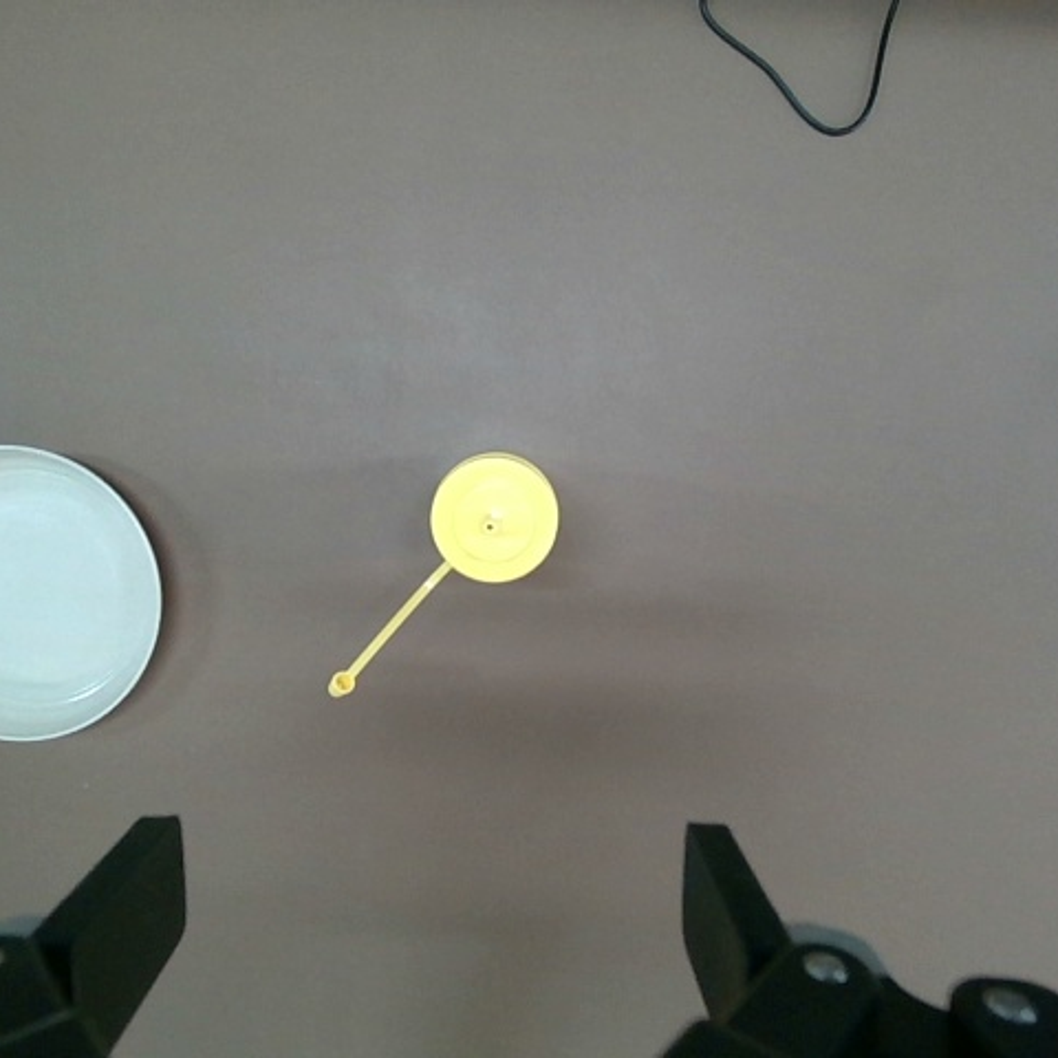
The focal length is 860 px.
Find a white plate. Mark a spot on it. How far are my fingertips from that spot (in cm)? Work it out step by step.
Where the fingertips would meet: pixel (440, 843), depth ≈ 16.4 cm
White plate: pixel (14, 596), depth ≈ 57.8 cm
Ahead = object depth - fingertip depth = 57.8 - 16.4 = 41.4 cm
Right of the fingertips ≈ -31.8 cm
Down from the fingertips ≈ -1.6 cm
Straight-line distance = sqrt(ahead^2 + right^2 + down^2) = sqrt(41.4^2 + (-31.8)^2 + (-1.6)^2) = 52.2 cm
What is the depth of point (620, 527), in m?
0.574
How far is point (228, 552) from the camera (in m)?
0.578
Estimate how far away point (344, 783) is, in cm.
59.4
